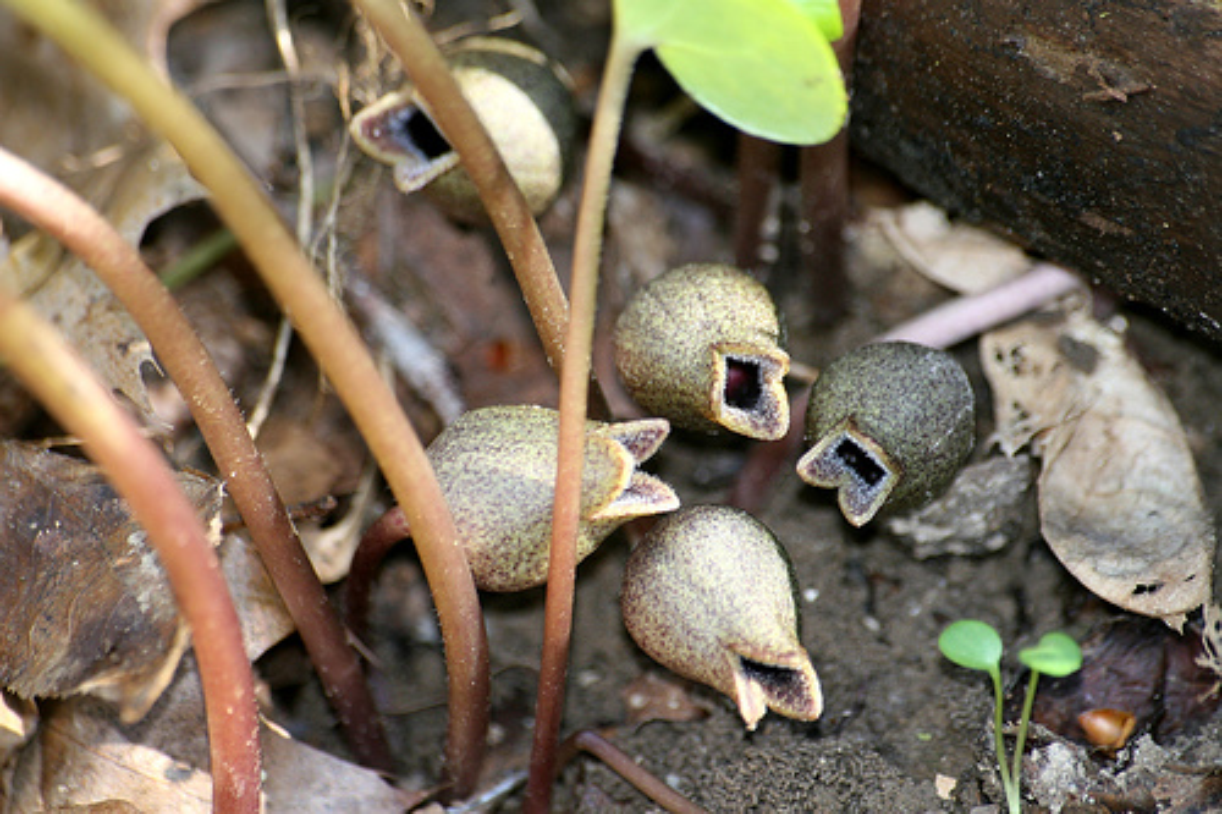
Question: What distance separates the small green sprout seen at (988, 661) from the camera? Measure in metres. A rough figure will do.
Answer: 0.19m, roughly.

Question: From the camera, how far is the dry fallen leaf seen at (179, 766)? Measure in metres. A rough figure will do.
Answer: 0.20m from the camera.

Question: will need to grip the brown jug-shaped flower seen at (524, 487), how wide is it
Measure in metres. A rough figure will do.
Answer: Maybe 0.02m.

